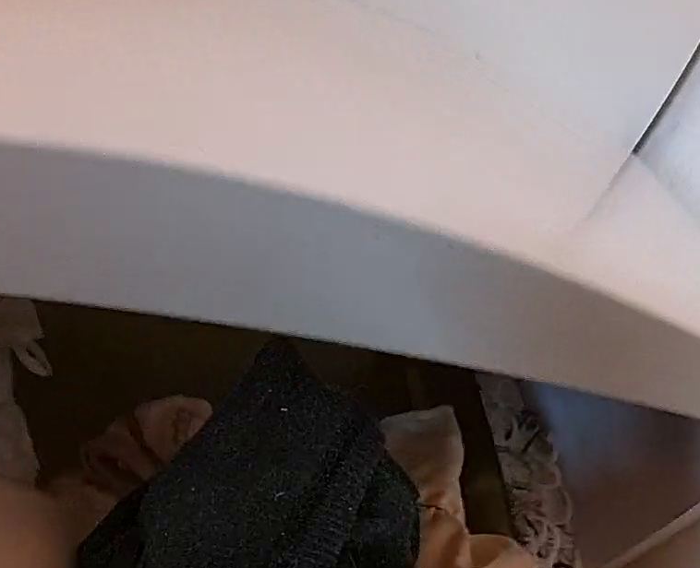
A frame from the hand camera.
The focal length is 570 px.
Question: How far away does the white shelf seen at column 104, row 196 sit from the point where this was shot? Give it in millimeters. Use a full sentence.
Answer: Seen from the camera, the white shelf seen at column 104, row 196 lies at a depth of 70 millimeters.

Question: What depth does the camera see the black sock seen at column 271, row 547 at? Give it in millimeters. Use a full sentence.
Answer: From the lens, the black sock seen at column 271, row 547 is about 100 millimeters away.

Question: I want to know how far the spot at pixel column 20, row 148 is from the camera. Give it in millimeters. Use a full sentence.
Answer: In camera coordinates, the spot at pixel column 20, row 148 has a depth of 61 millimeters.

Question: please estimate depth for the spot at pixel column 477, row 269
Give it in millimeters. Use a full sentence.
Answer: Along the camera's viewing axis, the spot at pixel column 477, row 269 is 96 millimeters out.

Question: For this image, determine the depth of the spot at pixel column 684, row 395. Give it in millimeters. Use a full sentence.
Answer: From the viewpoint of this photo, the spot at pixel column 684, row 395 is 146 millimeters away.

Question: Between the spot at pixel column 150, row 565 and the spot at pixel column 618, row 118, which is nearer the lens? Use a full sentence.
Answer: Depth-wise, of the spot at pixel column 618, row 118 and the spot at pixel column 150, row 565, the nearer is the spot at pixel column 150, row 565.

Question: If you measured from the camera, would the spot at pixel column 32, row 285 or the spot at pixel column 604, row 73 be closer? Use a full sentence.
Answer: Measured from the camera, the closer of the spot at pixel column 32, row 285 and the spot at pixel column 604, row 73 is the spot at pixel column 32, row 285.

